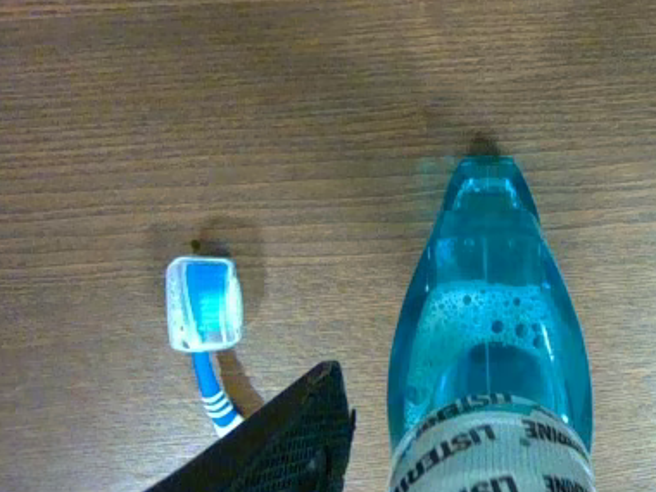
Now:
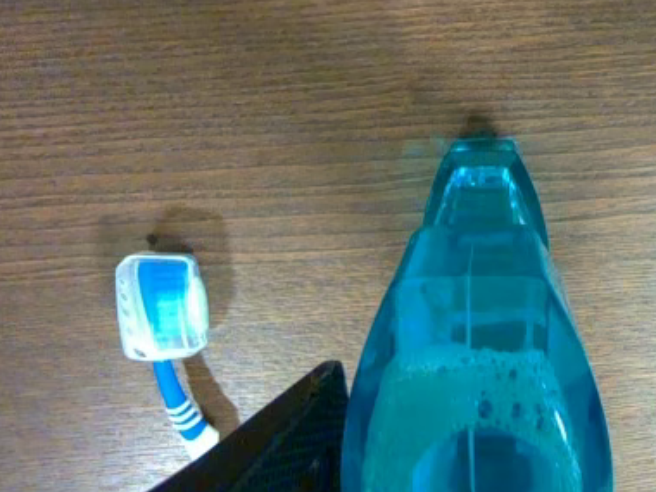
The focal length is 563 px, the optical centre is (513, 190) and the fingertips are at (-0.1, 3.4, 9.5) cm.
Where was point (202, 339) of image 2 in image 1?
[238, 334]
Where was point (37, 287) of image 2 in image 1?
[92, 287]
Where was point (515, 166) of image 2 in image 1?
[516, 178]
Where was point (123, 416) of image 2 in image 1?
[161, 407]
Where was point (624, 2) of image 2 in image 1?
[608, 41]
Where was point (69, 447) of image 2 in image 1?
[111, 437]
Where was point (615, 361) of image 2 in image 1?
[604, 357]
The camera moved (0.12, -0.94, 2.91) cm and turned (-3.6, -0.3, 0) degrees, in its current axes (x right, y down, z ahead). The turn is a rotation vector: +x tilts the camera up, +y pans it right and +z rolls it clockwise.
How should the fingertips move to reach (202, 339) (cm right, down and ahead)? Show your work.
Same point in image 1: (238, 334)
Lens distortion: small
Without the rotation = (238, 334) rotated by (3.6, 0.3, 0) degrees = (245, 297)
Parallax in x = 245 − 202 = 43 px
Pixels from centre = 245 − 513 = -268 px
Depth = (focal length × move right − pixels from centre × move ahead) / parallax = (563 × 0.12 − (-268) × 2.91) / 43 = (67.56 − (-779.88)) / 43 = 847.44 / 43 = 19.7 cm
Right of the camera = (x − centre x) × depth / focal length = (202 − 513) × 19.7 / 563 = -10.9 cm
Down from the camera = (y − centre y) × depth / focal length = (339 − 190) × 19.7 / 563 = 5.2 cm
From the fingertips = (right, down, depth) − fingertips = (-10.9, 5.2, 19.7) − (-0.1, 3.4, 9.5) = (-10.8, 1.8, 10.2) cm
Between the fingers? no
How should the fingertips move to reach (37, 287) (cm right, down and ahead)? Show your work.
Same point in image 1: (92, 287)
Lens distortion: small
Without the rotation = (92, 287) rotated by (3.6, 0.3, 0) degrees = (100, 251)
Parallax in x = 100 − 37 = 63 px
Pixels from centre = 100 − 513 = -413 px
Depth = (focal length × move right − pixels from centre × move ahead) / parallax = (563 × 0.12 − (-413) × 2.91) / 63 = (67.56 − (-1201.83)) / 63 = 1269.39 / 63 = 20.1 cm
Right of the camera ≈ -17.3 cm
Down from the camera ≈ 3.5 cm
From the fingertips = (right, down, depth) − fingertips = (-17.3, 3.5, 20.1) − (-0.1, 3.4, 9.5) = (-17.2, 0.1, 10.6) cm
Between the fingers? no
